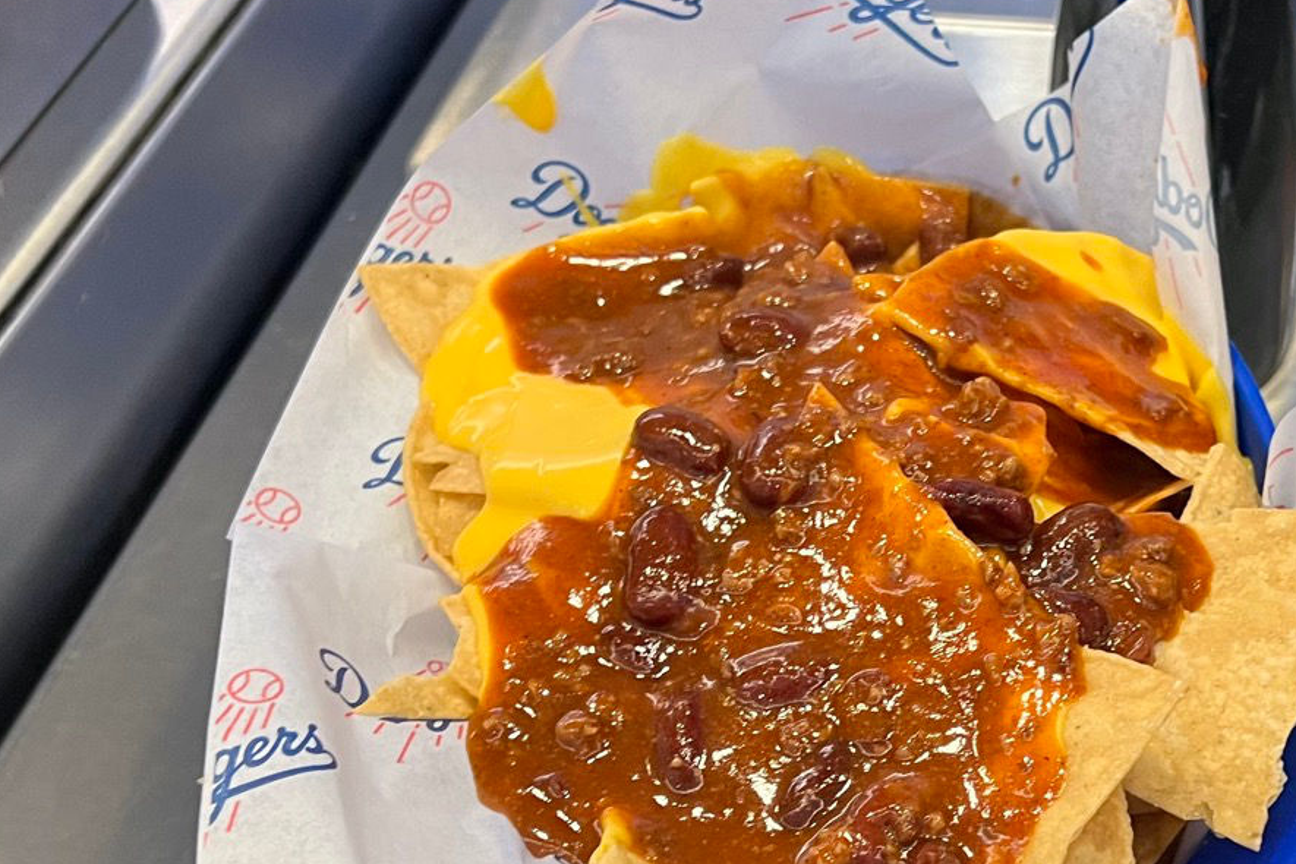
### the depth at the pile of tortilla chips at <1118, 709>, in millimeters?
Approximately 441 millimeters.

